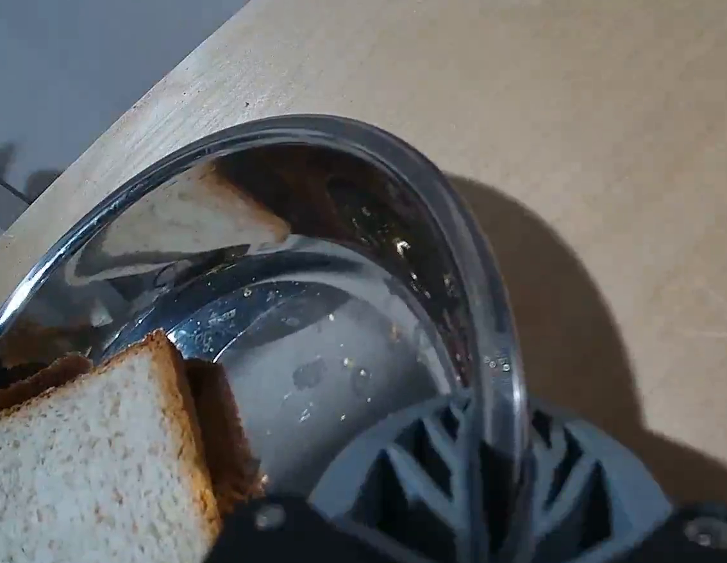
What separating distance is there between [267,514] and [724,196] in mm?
111

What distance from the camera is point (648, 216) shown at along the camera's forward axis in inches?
5.26

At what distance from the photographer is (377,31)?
0.25 metres

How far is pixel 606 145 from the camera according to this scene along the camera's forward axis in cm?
15.1

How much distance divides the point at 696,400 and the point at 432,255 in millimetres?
58

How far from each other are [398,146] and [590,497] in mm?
79

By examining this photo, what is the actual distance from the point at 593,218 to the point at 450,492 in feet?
0.28

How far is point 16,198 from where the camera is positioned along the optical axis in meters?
1.65

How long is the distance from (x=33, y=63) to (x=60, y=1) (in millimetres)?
167

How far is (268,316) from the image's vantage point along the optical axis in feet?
0.58

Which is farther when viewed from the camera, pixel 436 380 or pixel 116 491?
pixel 116 491

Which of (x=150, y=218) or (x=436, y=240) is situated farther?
(x=150, y=218)

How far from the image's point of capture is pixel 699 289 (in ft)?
0.39

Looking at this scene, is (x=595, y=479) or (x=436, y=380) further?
(x=436, y=380)

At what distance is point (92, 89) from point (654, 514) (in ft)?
5.76

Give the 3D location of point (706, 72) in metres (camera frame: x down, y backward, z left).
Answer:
(-0.054, -0.143, -0.087)

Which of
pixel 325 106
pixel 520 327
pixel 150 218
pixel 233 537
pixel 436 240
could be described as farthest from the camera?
pixel 325 106

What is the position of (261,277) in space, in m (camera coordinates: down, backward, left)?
(-0.001, -0.182, 0.029)

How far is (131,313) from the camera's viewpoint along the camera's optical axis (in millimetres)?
198

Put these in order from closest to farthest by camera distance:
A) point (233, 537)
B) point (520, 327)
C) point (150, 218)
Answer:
point (233, 537), point (520, 327), point (150, 218)

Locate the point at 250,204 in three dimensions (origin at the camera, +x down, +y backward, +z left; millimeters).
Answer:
(-20, -172, 31)

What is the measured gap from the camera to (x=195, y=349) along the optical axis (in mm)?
186

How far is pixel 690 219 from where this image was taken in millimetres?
127
